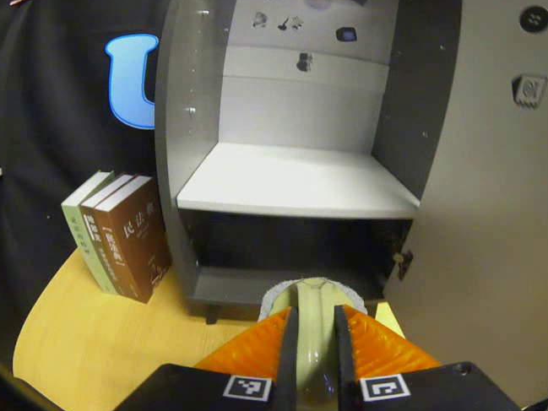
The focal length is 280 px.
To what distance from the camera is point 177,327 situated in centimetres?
47.6

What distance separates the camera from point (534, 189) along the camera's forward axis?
5.89 inches

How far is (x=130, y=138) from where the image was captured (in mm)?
683

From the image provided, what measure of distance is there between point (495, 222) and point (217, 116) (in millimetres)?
542

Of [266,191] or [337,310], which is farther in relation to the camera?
[266,191]

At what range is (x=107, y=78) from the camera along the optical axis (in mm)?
579

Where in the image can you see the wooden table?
(97,346)

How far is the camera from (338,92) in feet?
1.77

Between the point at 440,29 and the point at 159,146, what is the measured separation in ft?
1.49

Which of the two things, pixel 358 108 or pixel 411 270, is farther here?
pixel 358 108

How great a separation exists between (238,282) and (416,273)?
0.29 metres

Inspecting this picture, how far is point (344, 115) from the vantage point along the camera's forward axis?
57.1 cm

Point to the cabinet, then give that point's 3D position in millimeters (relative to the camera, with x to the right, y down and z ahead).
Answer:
(291, 94), at (33, -275, 547)

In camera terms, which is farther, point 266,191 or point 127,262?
point 127,262

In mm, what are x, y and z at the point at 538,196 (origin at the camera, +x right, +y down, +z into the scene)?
(218, -1, 145)

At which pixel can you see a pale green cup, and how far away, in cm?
(312, 330), 11.6 cm

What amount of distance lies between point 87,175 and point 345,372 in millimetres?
908

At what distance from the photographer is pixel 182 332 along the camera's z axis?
468 millimetres

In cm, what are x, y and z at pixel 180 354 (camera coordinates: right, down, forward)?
(-18.8, 32.0, 42.0)

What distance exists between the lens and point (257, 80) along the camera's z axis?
53.0 centimetres
